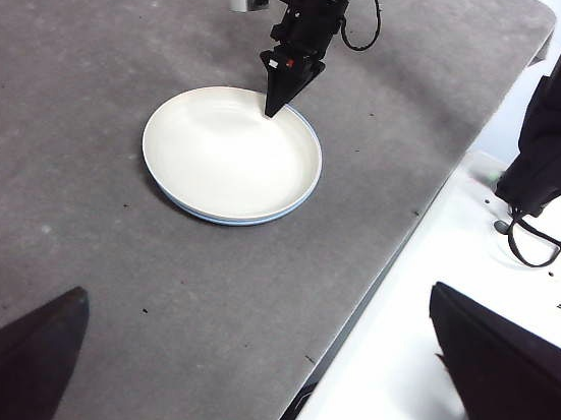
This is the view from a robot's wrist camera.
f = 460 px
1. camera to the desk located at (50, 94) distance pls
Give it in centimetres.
From the lens, the desk located at (50, 94) is about 58.0 cm away.
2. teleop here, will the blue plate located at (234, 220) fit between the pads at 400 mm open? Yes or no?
yes
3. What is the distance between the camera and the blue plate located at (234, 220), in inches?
Relative to the camera, the blue plate located at (234, 220) sits at a depth of 19.2 in.
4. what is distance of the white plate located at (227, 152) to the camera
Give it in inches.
From where the picture was taken, the white plate located at (227, 152) is about 21.6 in away.
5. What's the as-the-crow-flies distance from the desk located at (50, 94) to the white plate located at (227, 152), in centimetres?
The white plate located at (227, 152) lies at a distance from the desk located at (50, 94) of about 23.8 cm.
